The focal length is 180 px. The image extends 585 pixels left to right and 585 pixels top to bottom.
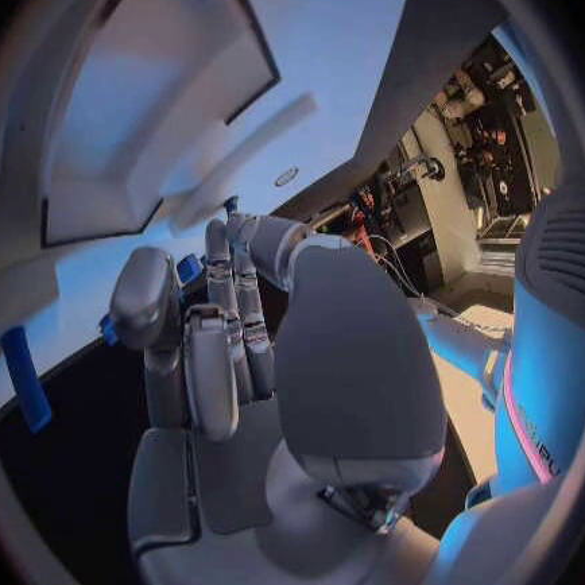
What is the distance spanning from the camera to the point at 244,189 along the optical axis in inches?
4.71

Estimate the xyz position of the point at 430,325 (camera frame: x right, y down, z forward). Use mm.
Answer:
(368, 70, 400)

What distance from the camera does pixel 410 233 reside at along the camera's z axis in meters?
1.22

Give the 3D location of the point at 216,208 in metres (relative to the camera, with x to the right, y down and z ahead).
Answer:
(-0.054, -0.048, 0.116)

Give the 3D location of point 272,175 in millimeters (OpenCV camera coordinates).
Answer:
(-14, -72, 128)

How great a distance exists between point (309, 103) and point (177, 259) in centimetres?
15.3

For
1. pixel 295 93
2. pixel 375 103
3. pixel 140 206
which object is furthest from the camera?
pixel 375 103

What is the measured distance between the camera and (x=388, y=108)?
0.386 feet

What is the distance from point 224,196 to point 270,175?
0.126 feet

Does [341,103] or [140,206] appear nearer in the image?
[140,206]

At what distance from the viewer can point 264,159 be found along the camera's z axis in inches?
3.92

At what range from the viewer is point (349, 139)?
14.9 cm

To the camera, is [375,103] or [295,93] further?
[375,103]

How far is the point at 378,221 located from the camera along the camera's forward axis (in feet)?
1.84

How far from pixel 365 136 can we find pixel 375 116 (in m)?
0.04

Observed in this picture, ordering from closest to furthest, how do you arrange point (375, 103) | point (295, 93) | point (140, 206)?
1. point (140, 206)
2. point (295, 93)
3. point (375, 103)

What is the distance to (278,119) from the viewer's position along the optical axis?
7.5 cm

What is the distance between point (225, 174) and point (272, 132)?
32 millimetres

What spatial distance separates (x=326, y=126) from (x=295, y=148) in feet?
0.09

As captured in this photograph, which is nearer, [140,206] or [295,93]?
[140,206]

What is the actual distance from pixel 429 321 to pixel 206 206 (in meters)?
0.53

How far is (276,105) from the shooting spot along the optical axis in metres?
0.07

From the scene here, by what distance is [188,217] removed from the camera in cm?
10.3
